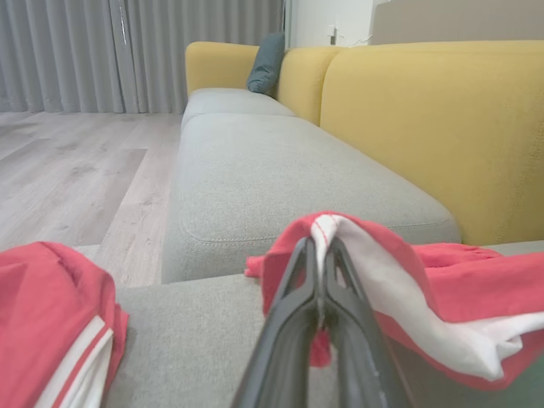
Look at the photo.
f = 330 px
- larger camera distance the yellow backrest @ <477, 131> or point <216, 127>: point <216, 127>
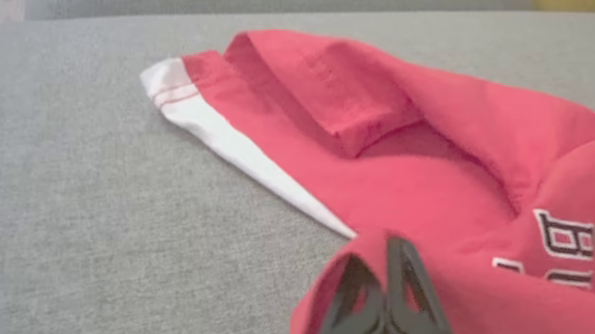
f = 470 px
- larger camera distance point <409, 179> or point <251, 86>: point <251, 86>
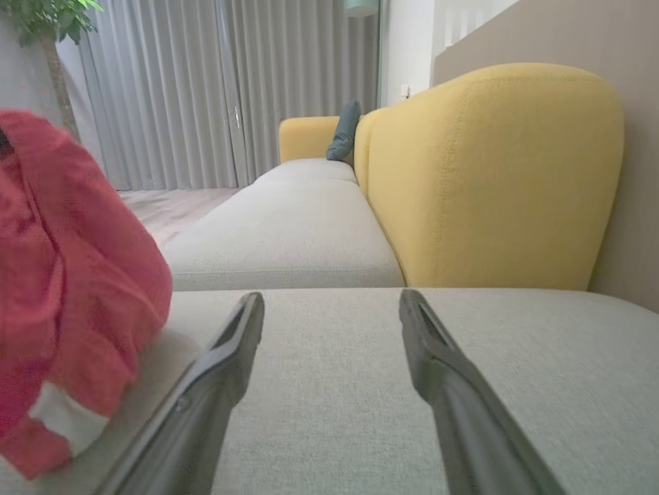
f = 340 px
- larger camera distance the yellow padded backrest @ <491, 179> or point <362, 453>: the yellow padded backrest @ <491, 179>
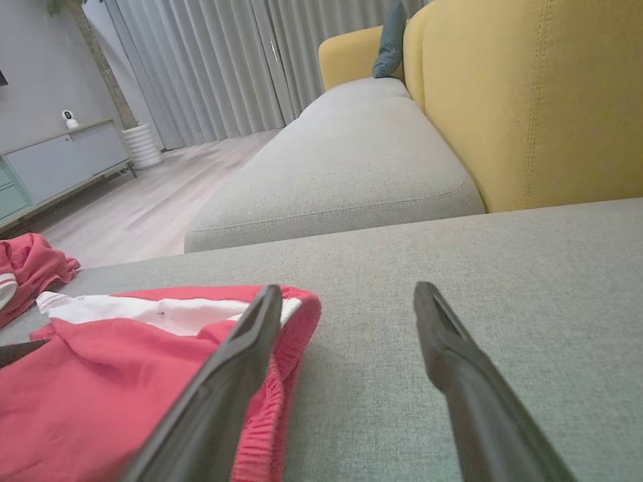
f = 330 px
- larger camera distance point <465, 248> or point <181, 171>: point <181, 171>
